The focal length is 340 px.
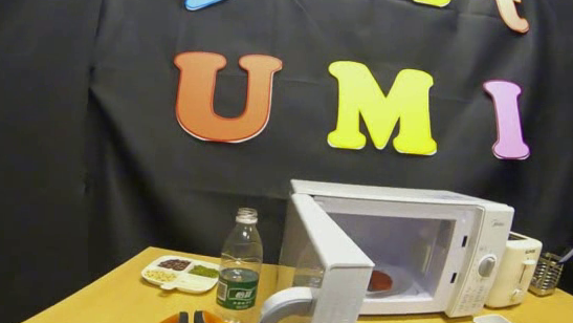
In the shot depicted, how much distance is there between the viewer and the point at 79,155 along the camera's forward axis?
77.1cm

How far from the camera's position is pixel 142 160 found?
0.859 meters

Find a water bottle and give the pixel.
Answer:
(239, 270)

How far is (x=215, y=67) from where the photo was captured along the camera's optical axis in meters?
0.908

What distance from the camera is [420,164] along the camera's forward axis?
939 mm

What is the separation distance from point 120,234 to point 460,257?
857mm

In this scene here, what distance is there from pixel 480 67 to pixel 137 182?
3.836 ft

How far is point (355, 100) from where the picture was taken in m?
0.953

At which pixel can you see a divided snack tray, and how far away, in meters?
[179,274], 0.600 meters

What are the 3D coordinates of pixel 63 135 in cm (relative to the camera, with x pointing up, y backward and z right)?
(7.9, -71.4, -56.3)

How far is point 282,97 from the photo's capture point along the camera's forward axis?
0.934 metres

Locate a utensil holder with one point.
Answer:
(549, 274)

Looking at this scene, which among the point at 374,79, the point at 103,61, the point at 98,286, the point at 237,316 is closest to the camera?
the point at 237,316

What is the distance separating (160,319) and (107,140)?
625 mm

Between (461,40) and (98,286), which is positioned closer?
(98,286)

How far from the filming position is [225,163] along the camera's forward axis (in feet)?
2.938

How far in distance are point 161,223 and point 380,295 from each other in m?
0.625

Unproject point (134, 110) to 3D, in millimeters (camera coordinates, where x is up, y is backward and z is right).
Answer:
(165, -852, -417)

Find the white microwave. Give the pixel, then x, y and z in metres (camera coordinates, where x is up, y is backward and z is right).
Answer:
[457, 237], at (-0.141, -0.514, 0.303)

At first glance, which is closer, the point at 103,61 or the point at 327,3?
the point at 103,61

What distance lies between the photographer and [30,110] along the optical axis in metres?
0.609
